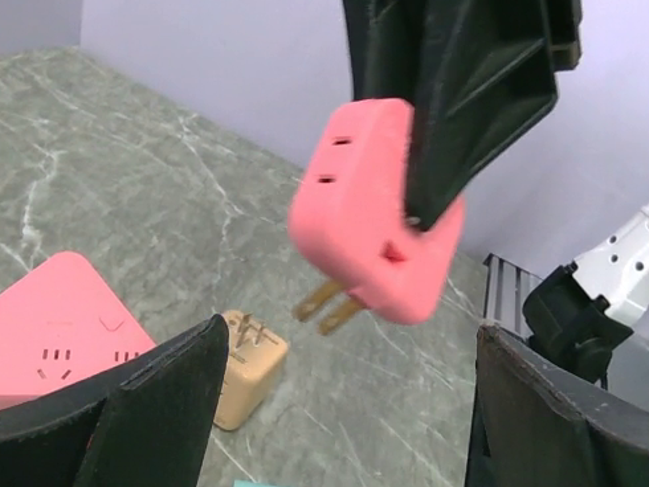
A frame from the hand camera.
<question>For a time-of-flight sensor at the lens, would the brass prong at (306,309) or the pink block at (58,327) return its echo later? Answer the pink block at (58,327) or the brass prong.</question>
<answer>The pink block.</answer>
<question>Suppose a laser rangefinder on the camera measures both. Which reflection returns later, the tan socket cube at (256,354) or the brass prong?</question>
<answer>The tan socket cube.</answer>
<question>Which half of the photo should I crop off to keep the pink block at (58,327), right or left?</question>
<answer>Right.</answer>
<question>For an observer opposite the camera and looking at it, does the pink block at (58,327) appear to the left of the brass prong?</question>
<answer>No.</answer>
